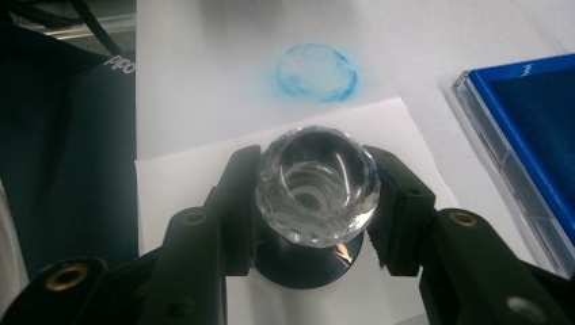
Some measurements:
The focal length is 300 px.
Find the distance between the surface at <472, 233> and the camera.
6.5 centimetres
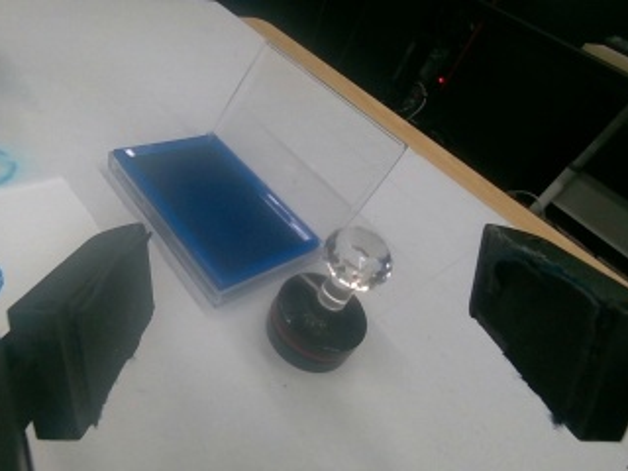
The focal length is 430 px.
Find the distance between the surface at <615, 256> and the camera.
157.6 centimetres
